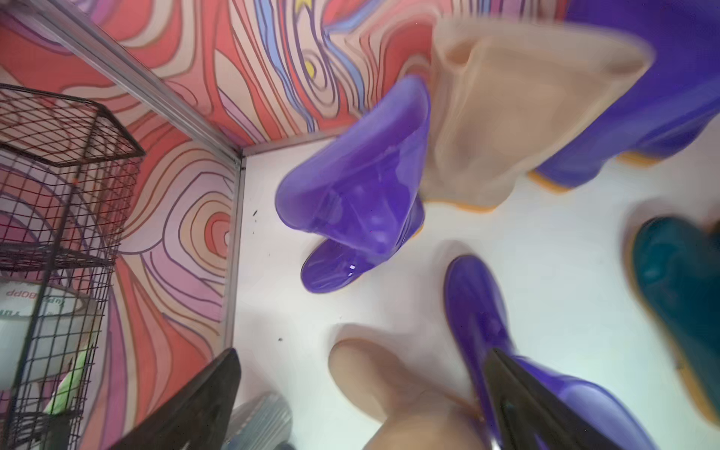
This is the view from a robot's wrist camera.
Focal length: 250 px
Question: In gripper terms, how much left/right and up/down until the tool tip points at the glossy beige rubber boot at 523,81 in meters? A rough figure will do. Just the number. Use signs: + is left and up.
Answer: (-0.14, 0.09)

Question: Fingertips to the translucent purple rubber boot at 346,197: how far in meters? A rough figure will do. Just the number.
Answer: 0.14

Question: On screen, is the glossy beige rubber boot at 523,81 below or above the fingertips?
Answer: above

